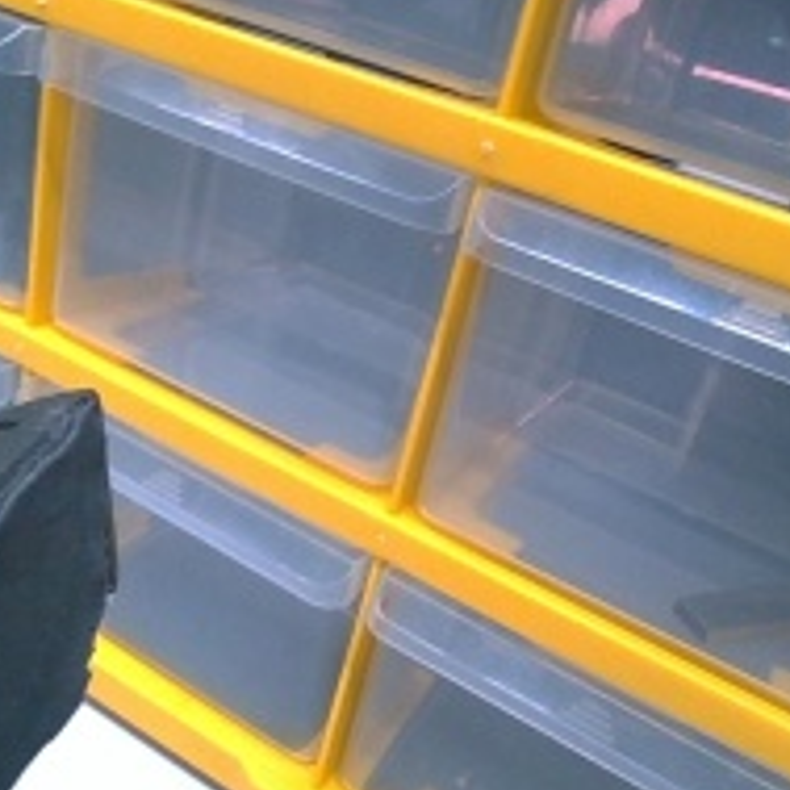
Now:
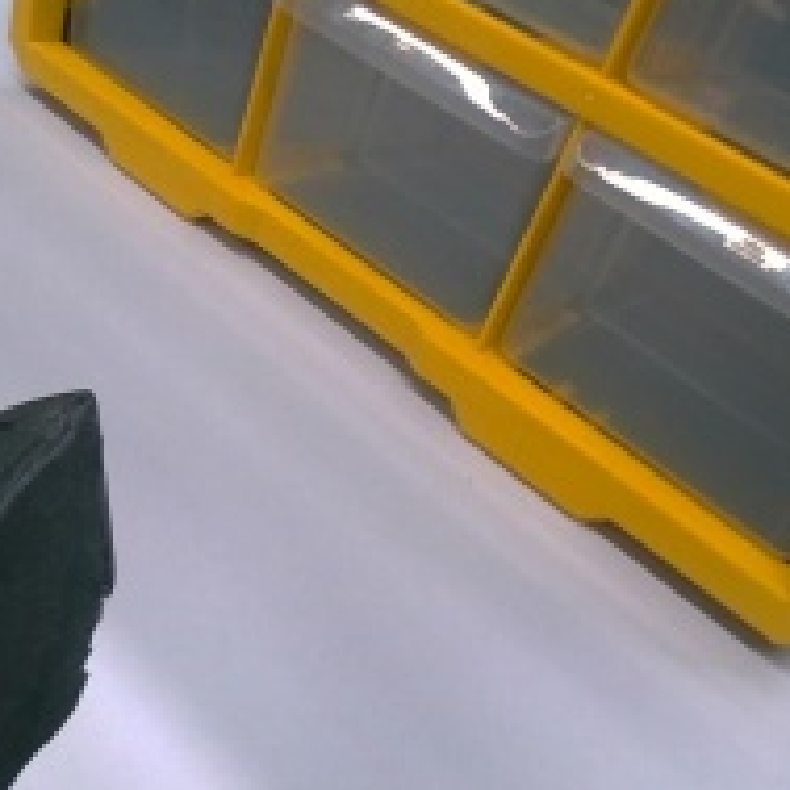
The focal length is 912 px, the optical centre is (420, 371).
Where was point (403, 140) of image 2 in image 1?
[187, 560]
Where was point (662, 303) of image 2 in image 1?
[508, 746]
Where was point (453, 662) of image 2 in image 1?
out of view
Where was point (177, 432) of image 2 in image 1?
out of view
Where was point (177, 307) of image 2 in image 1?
out of view
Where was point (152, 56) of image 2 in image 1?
out of view
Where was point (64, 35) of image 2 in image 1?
out of view
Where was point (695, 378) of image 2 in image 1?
out of view
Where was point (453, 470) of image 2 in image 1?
out of view
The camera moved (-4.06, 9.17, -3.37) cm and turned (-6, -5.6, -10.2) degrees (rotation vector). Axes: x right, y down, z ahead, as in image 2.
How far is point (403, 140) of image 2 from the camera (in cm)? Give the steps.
In image 1: (187, 560)
Lens distortion: small
Without the rotation = (187, 560) rotated by (6, 5.6, 10.2) degrees = (262, 425)
Disparity in y = 425 - 140 = 285 px
Pixels from centre = 425 - 371 = 54 px
Depth = (focal length * move down - pixels from centre * move ahead) / disparity = (912 * 9.17 - 54 * (-3.37)) / 285 = (8363.04 - (-181.98)) / 285 = 8545.02 / 285 = 30.0 cm
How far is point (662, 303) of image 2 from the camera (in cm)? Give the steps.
In image 1: (508, 746)
Lens distortion: small
Without the rotation = (508, 746) rotated by (6, 5.6, 10.2) degrees = (536, 659)
Disparity in y = 659 - 303 = 356 px
Pixels from centre = 659 - 371 = 288 px
Depth = (focal length * move down - pixels from centre * move ahead) / disparity = (912 * 9.17 - 288 * (-3.37)) / 356 = (8363.04 - (-970.56)) / 356 = 9333.6 / 356 = 26.2 cm
